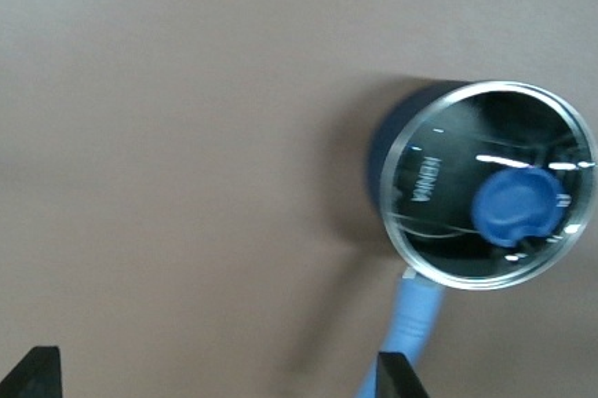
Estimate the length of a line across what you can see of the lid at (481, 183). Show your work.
Real size ≈ 16.9 cm
Endpoints: (386, 159), (589, 210)
Size in the image = sqrt((589 - 386)^2 + (210 - 159)^2) = 209 px
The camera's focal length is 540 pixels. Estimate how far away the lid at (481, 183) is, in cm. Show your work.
Depth = focal length * real size / size in the image = 540 * 16.9 / 209 = 43.7 cm
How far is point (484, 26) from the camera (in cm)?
47.7
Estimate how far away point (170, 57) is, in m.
0.474
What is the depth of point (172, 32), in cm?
46.9
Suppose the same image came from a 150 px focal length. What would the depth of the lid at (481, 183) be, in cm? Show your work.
Depth = focal length * real size / size in the image = 150 * 16.9 / 209 = 12.1 cm
